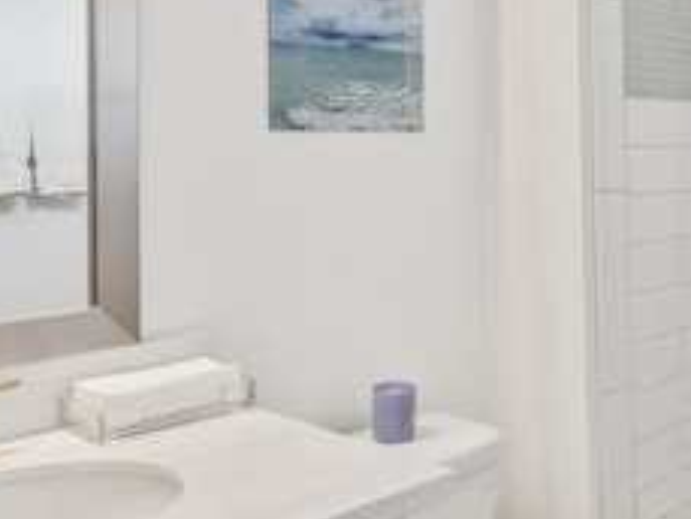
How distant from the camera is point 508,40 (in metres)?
1.84

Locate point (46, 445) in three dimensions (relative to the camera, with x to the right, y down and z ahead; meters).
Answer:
(-0.37, 0.23, 1.35)

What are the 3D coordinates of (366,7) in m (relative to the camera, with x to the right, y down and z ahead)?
(0.04, -0.46, 1.71)

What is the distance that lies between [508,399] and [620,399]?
0.22m

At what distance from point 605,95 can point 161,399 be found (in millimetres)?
960

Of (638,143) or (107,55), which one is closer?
(107,55)

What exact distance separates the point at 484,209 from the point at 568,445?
48 centimetres

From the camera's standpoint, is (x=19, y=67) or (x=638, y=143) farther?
(x=638, y=143)

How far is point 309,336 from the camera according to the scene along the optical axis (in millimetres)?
1692

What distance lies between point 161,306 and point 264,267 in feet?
0.62

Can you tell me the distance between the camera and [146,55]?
1471mm

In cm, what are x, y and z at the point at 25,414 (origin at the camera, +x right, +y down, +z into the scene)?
(-41, 20, 139)

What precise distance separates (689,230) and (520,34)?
1.85 ft

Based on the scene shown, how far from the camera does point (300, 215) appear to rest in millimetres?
1665

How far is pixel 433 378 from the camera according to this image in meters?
1.88

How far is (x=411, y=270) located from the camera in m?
1.83

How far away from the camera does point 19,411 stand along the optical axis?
4.56 feet

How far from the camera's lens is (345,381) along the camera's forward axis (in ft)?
5.73

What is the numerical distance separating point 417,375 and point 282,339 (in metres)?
0.33

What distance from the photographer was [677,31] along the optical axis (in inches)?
75.0
